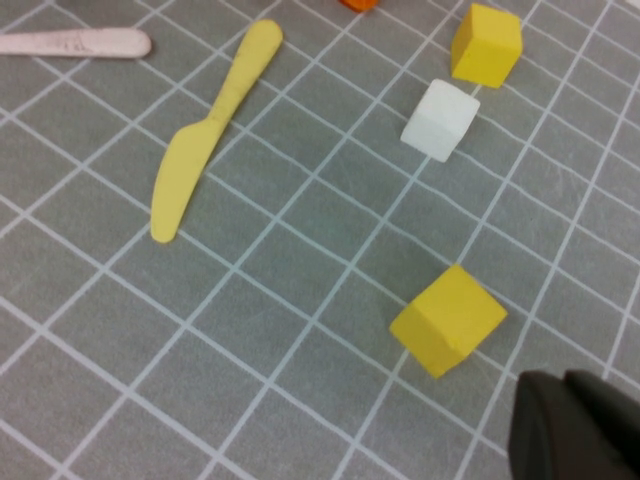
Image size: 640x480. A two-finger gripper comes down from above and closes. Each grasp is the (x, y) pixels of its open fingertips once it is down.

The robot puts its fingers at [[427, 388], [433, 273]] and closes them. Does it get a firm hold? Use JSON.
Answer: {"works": true}

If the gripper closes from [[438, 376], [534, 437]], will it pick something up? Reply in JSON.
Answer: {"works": false, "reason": "finger_hits_object"}

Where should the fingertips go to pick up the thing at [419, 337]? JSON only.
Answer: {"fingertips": [[434, 264], [437, 402]]}

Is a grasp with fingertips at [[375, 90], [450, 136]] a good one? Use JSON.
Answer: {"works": false, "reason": "finger_hits_object"}

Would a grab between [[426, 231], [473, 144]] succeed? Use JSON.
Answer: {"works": false, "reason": "finger_hits_object"}

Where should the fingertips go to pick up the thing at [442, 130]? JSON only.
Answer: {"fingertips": [[397, 107], [474, 150]]}

